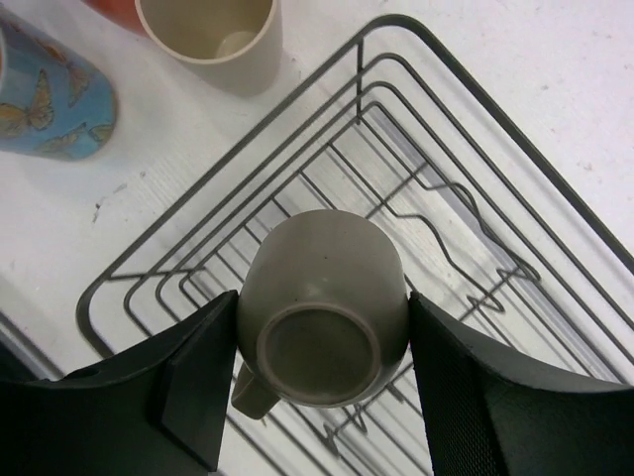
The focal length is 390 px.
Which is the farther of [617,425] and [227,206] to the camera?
[227,206]

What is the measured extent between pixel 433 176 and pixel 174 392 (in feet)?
0.89

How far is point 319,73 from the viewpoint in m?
0.20

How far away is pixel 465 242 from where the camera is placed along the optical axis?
317 millimetres

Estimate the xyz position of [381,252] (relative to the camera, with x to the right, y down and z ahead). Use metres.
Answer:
(0.019, 0.003, 0.132)

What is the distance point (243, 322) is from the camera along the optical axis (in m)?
0.12

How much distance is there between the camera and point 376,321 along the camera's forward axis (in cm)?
11.2

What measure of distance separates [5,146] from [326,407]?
0.25 m

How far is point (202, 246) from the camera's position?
12.54 inches

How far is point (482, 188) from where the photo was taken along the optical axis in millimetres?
312

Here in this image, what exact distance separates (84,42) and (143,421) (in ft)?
1.12

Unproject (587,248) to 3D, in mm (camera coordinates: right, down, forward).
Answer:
(215, 3, 315)

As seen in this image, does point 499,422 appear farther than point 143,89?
No

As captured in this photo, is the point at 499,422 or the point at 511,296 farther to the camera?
the point at 511,296

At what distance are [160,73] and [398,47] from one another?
0.19 m

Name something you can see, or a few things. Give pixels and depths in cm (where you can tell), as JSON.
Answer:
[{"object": "olive-grey mug", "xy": [322, 297], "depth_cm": 10.9}, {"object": "black wire dish rack", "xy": [396, 22]}]

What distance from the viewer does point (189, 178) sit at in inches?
12.44

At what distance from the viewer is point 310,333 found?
0.11m
